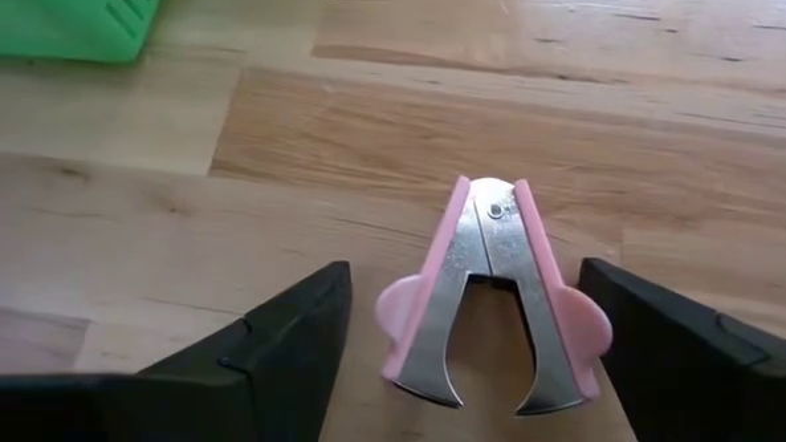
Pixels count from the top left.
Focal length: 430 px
### Quick one: is the green basket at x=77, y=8 leftward of the tool tip?
Yes

### what in-plane offset gets the end effector aligned with the pink staple remover in the wrist cam view
Use cm. Use a full sentence.
Before approaching the pink staple remover, the arm must first move 0.2 centimeters right and 1.3 centimeters up.

### Tell me how much farther the gripper must advance to line up with the green basket. Use cm. Use a full sentence.
Along where the gripper points, the separation between its tips and the green basket is 2.2 centimeters.

### Depth of the pink staple remover from the viewer, in cm? Use a full sentence.
The z-distance from the camera to the pink staple remover is 9.7 centimeters.

